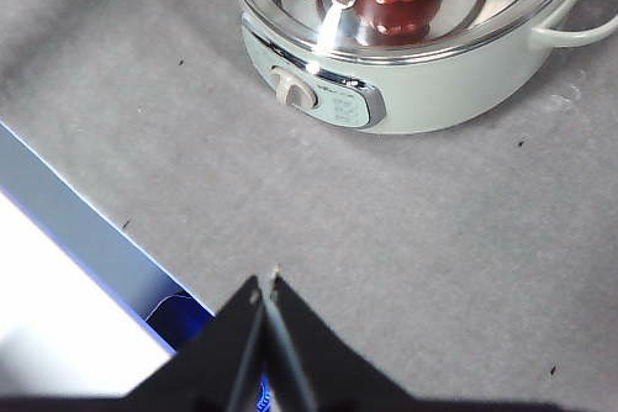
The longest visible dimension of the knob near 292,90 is 36 millimeters.
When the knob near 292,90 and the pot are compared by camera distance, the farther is the knob.
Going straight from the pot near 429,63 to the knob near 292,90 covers 99 millimeters.
